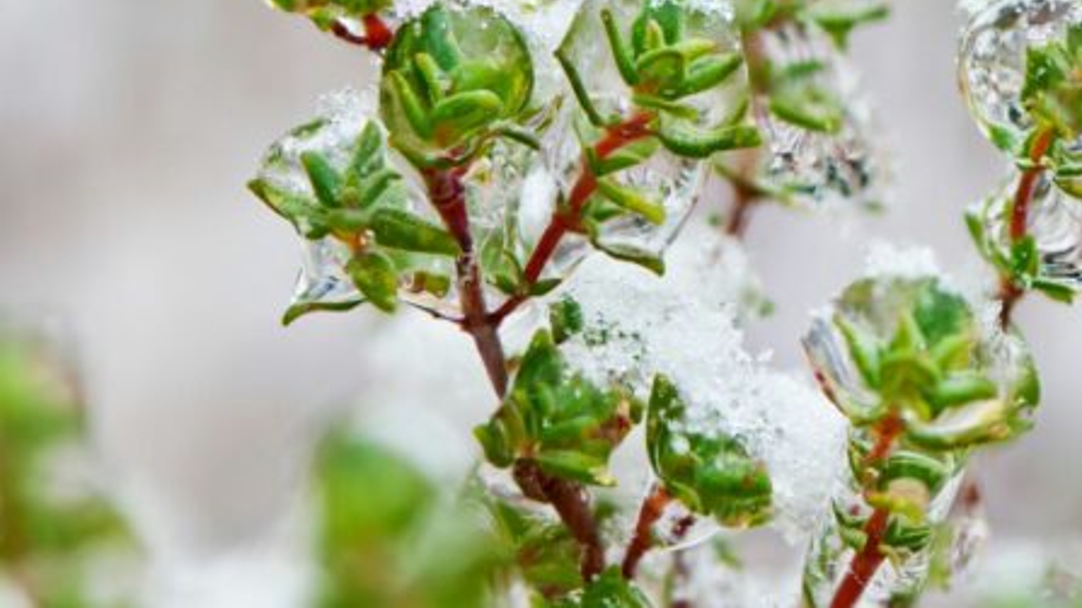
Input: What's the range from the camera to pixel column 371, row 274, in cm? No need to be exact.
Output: around 17 cm
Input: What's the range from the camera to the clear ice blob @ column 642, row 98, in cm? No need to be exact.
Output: around 17 cm
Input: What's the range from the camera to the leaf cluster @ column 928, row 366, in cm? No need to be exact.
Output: around 16 cm
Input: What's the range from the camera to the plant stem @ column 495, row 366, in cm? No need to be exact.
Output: around 18 cm
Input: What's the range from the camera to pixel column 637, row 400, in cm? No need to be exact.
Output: around 18 cm
